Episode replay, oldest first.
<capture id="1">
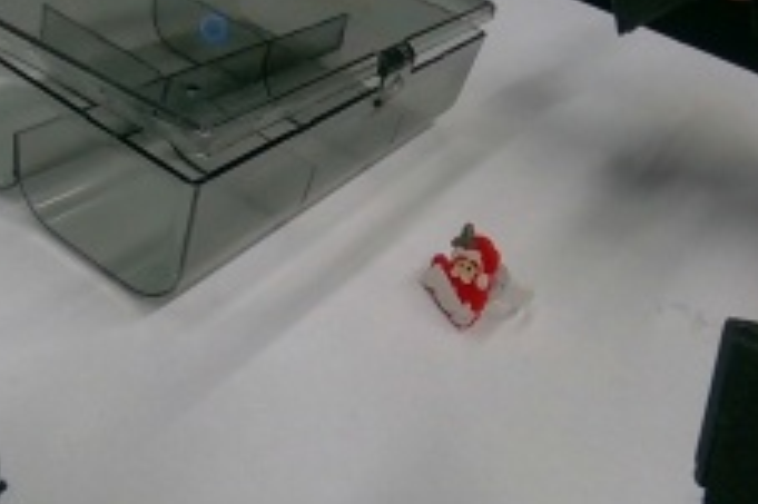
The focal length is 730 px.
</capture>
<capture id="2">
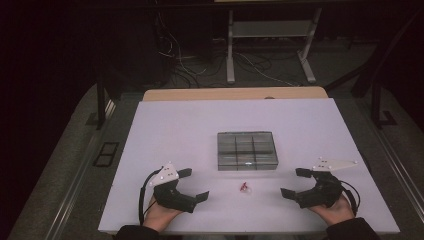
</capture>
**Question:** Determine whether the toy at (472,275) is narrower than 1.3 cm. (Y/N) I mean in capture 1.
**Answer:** N

